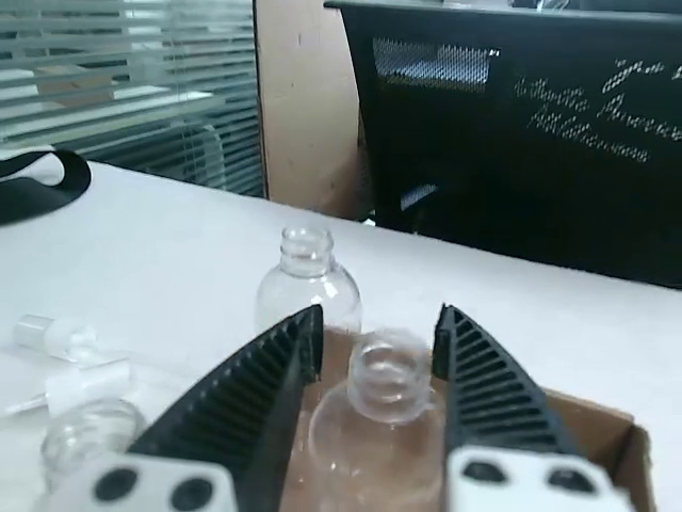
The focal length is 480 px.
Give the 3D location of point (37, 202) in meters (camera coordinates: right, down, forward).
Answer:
(-0.292, -0.051, 0.451)

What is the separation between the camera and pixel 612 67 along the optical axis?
0.37 metres

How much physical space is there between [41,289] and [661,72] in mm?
478

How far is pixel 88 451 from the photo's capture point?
0.22 metres

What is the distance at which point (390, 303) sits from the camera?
35.0 cm

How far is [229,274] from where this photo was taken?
374 millimetres

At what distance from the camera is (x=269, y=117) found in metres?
1.07

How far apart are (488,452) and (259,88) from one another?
1061 millimetres

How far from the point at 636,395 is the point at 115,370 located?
29.5cm

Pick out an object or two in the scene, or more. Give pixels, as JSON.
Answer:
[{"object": "uncapped bottle", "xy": [378, 373]}]

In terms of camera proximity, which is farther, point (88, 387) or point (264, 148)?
point (264, 148)

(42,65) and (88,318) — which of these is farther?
(42,65)

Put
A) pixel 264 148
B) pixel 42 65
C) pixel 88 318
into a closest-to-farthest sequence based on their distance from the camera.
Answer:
pixel 88 318 < pixel 42 65 < pixel 264 148

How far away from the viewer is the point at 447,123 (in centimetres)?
48.1

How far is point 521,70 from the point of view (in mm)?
412

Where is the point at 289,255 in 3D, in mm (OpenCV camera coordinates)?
(-22, 0, 175)

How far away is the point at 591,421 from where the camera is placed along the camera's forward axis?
0.596ft

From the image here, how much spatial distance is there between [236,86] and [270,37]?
153mm
